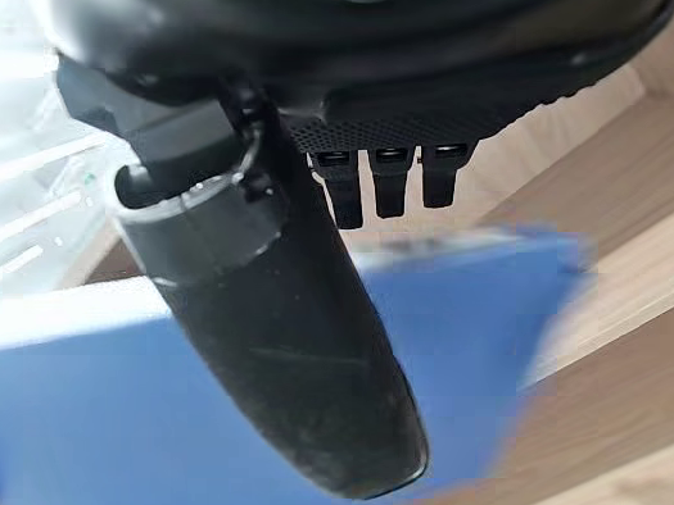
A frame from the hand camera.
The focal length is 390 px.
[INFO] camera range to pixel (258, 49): 4.7 cm
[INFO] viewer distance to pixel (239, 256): 6.1 cm
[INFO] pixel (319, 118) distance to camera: 6.7 cm
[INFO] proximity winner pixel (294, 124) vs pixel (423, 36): Pixel (423, 36)
